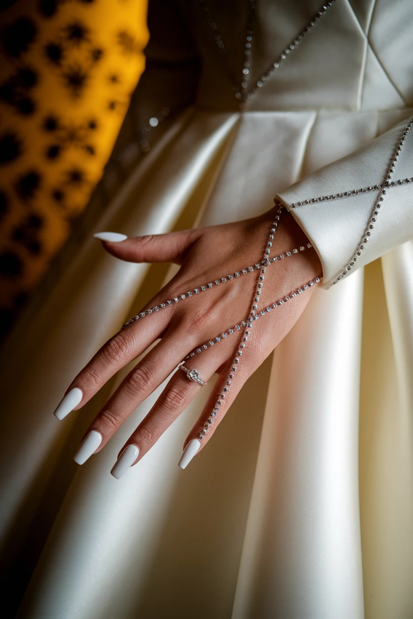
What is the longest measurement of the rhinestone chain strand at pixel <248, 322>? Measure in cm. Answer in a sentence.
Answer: It comes to about 13.8 centimeters.
